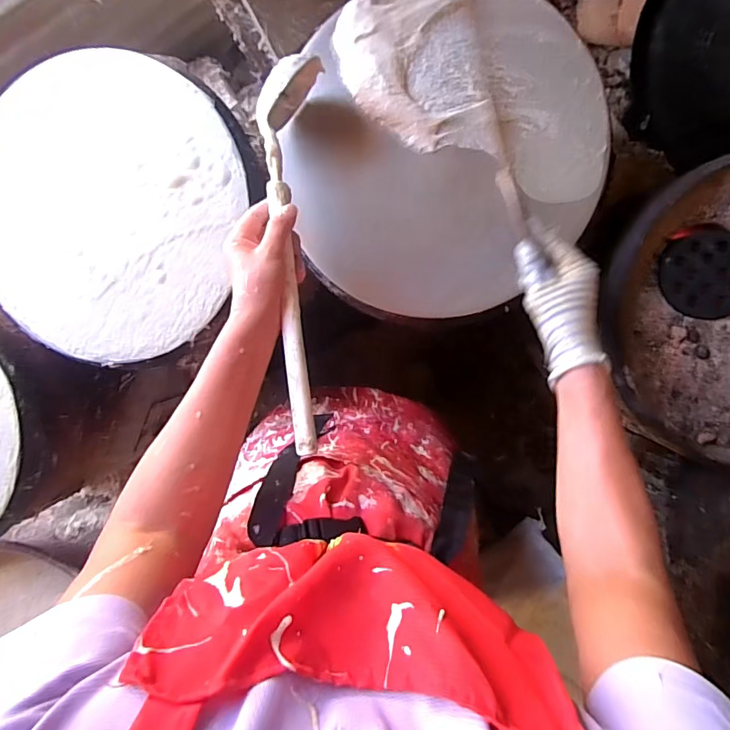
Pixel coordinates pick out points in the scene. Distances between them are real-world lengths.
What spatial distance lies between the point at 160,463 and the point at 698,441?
0.586 metres

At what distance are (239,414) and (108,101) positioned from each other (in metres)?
0.445

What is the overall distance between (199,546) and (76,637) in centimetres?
14.8

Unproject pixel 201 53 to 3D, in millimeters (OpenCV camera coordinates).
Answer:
(-395, -754, 1155)

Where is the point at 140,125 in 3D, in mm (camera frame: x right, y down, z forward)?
(-274, -292, 582)

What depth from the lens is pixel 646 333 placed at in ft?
1.835

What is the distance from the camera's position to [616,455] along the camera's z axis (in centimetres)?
41.5

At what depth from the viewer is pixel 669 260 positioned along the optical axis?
1.819 feet

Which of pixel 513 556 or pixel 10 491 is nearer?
pixel 10 491

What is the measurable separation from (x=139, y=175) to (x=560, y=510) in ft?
1.990

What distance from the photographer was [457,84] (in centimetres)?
51.7

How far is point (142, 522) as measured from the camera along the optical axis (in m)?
0.376

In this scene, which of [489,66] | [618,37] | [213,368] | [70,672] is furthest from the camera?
[618,37]

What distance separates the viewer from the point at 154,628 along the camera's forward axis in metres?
0.265

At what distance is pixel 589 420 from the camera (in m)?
0.430

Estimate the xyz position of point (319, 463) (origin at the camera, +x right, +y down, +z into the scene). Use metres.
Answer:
(-0.049, 0.105, 0.509)

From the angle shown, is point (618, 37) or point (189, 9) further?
point (189, 9)

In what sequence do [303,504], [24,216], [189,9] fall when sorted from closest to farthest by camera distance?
[303,504]
[24,216]
[189,9]

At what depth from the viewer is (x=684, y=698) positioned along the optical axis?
263 mm

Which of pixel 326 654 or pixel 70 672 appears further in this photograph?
pixel 326 654

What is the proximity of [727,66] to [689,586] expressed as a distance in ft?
2.454

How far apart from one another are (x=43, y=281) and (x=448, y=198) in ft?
1.731

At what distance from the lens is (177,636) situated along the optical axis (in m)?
0.262
